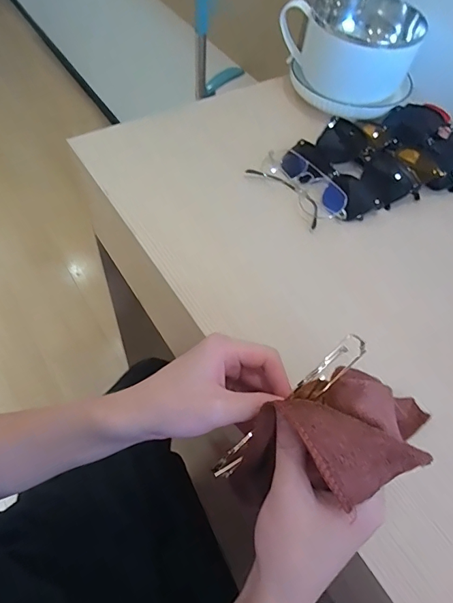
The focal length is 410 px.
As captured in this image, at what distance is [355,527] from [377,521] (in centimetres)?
1.6

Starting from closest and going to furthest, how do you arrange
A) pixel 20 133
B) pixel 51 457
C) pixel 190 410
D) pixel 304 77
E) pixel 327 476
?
pixel 327 476 < pixel 190 410 < pixel 51 457 < pixel 304 77 < pixel 20 133

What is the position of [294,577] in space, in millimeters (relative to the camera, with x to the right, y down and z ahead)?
(39, 161, 237)

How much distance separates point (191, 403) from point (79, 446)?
101 millimetres

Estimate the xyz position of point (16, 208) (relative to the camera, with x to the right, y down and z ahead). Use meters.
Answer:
(-0.921, -0.405, 1.788)

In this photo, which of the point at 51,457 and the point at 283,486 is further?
the point at 51,457

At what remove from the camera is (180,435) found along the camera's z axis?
28.5 centimetres

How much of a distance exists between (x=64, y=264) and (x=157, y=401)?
67.85 inches

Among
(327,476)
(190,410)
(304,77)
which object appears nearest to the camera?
(327,476)

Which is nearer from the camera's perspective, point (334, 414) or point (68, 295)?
point (334, 414)

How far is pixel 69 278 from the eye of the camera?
1.855 meters

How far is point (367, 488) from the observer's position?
24.0 cm

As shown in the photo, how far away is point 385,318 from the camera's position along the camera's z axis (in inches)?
21.58

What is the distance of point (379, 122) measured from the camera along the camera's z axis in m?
0.582

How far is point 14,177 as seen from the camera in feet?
5.801

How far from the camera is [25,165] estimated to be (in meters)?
1.770

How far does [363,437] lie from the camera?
9.50 inches

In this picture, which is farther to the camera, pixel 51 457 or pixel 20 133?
pixel 20 133

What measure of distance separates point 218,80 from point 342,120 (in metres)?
0.295

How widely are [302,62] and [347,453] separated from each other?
0.569 m

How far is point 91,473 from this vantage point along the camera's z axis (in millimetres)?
639

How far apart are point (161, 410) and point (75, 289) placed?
171.0cm

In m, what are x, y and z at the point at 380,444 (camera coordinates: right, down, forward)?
(0.089, 0.083, 0.240)
